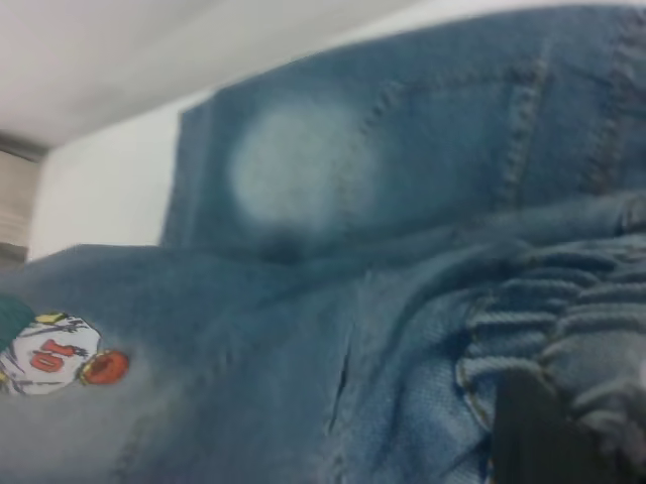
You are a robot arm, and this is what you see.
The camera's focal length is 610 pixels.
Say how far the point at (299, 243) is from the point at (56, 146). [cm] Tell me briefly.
Around 70.7 centimetres.
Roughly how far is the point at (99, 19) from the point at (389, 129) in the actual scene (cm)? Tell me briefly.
~34.1 centimetres
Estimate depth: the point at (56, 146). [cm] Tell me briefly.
Estimated at 100.8 centimetres.
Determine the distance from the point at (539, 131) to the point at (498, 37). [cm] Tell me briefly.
Straight line: 7.0 centimetres.
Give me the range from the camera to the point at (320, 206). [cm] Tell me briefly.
About 44.6 centimetres from the camera.
